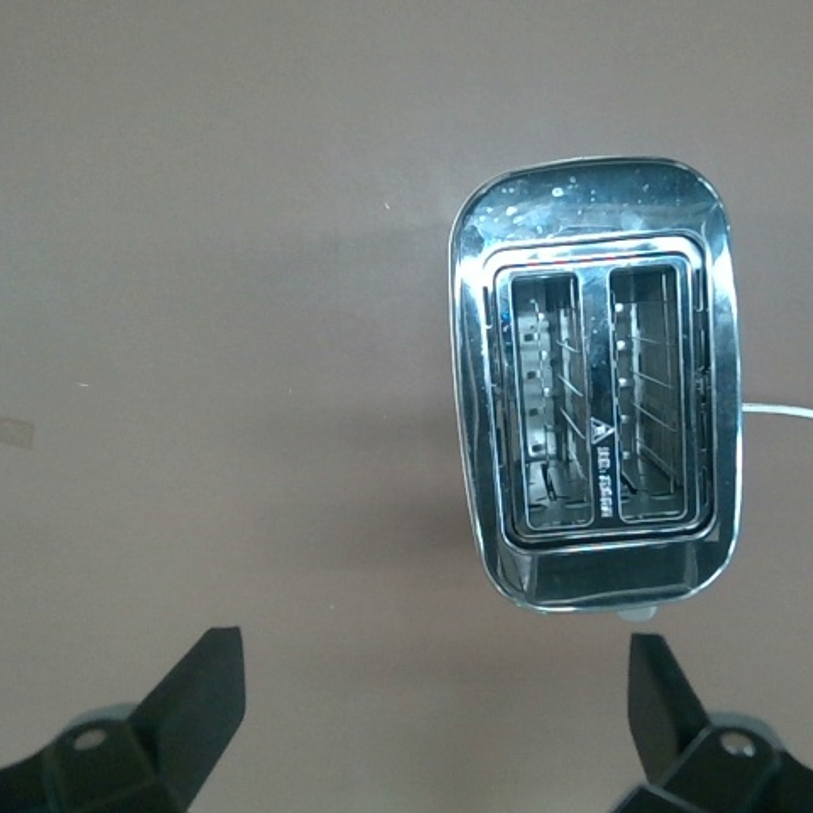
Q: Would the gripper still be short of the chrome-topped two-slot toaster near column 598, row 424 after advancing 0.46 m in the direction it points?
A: no
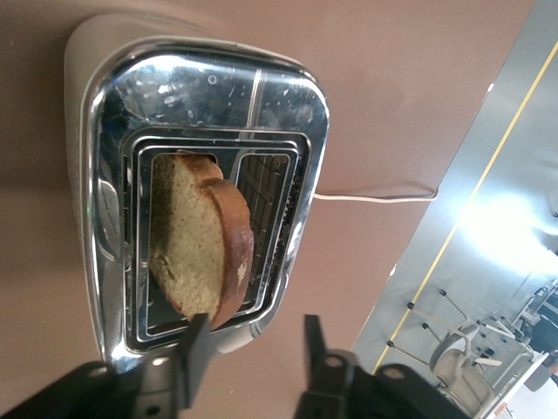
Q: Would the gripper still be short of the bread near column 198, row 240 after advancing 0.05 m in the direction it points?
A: no
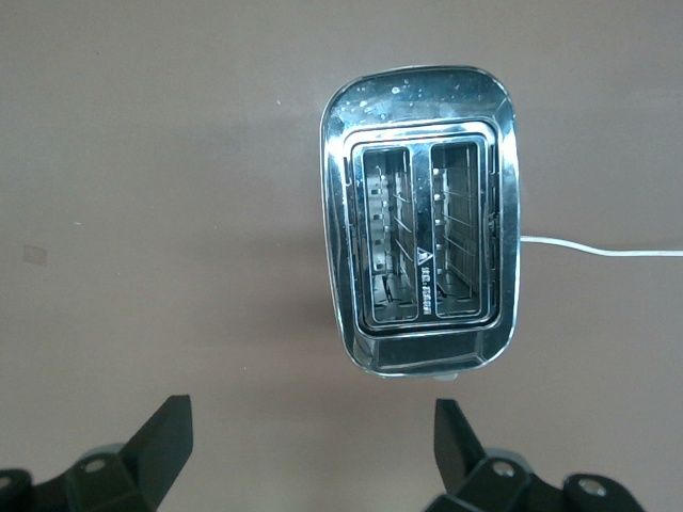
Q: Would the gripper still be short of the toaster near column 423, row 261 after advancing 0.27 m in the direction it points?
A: no
